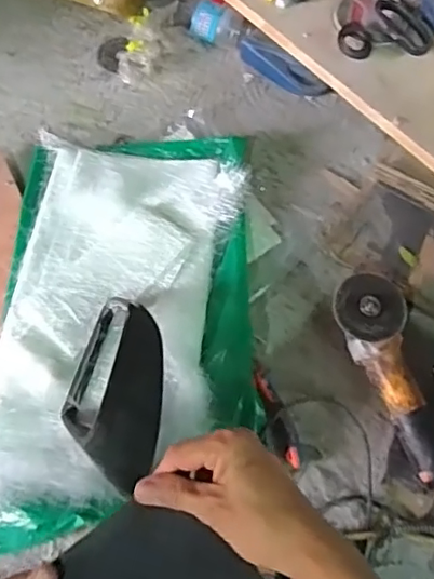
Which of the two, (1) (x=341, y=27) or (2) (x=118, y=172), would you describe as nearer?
(1) (x=341, y=27)

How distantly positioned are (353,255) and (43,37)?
74.7cm

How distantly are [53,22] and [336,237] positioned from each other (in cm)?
72.6

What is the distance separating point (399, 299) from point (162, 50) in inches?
26.42

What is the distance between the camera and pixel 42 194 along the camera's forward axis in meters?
1.013

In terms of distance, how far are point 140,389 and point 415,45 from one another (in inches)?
21.01

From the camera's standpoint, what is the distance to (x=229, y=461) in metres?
0.438

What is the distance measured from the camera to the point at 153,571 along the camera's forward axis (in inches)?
18.52

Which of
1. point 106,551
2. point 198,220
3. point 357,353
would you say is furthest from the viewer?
point 198,220

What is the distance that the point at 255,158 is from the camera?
1.089 m

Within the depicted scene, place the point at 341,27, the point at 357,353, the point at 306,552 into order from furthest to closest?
the point at 357,353 → the point at 341,27 → the point at 306,552

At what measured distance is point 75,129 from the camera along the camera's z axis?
111.4cm

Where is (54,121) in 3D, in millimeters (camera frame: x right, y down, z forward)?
(-301, -312, 1114)

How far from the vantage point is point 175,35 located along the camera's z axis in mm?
1169

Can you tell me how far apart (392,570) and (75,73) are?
0.970 m

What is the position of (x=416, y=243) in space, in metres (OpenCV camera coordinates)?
(0.335, -0.079, 1.022)

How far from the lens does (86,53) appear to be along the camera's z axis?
3.861 feet

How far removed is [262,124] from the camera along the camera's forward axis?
3.717 ft

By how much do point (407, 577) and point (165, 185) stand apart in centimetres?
65.6

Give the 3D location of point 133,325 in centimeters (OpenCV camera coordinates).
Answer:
(-10.8, 4.3, 81.6)

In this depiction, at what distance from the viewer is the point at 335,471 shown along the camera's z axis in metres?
0.893

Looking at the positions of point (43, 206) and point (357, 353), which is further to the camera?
point (43, 206)
